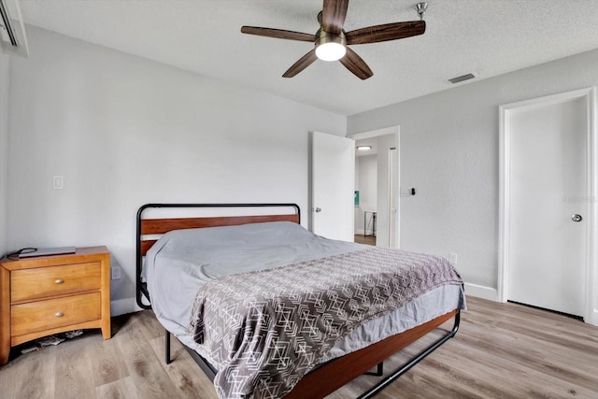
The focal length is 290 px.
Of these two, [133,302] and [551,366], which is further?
[133,302]

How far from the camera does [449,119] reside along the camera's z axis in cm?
365

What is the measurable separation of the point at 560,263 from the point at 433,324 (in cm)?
181

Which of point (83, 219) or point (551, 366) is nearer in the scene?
point (551, 366)

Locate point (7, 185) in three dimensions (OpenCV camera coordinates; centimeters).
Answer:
(-228, -11, 226)

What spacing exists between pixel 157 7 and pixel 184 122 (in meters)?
1.18

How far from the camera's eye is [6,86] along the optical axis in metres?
2.22

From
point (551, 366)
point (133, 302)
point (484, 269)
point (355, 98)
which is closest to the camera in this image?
point (551, 366)

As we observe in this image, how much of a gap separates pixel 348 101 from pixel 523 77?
77.7 inches

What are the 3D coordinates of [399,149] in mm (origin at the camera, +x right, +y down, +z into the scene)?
(1440, -723, 4152)

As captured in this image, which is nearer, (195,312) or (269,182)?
(195,312)

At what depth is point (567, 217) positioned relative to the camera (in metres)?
2.87

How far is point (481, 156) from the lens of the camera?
3.38 metres

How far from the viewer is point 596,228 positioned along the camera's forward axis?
2648mm

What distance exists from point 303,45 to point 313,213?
224 cm

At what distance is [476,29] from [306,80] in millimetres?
1706

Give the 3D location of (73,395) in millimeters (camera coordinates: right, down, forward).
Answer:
(-1268, 1103, 1628)

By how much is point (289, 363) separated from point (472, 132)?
3425 mm

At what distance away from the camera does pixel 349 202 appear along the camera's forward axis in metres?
4.65

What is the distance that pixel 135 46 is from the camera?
2664 millimetres

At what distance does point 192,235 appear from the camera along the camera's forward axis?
8.97 ft

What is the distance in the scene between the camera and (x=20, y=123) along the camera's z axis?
2316mm

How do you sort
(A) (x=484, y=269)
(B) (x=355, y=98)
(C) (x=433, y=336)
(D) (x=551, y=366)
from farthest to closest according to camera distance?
(B) (x=355, y=98) → (A) (x=484, y=269) → (C) (x=433, y=336) → (D) (x=551, y=366)
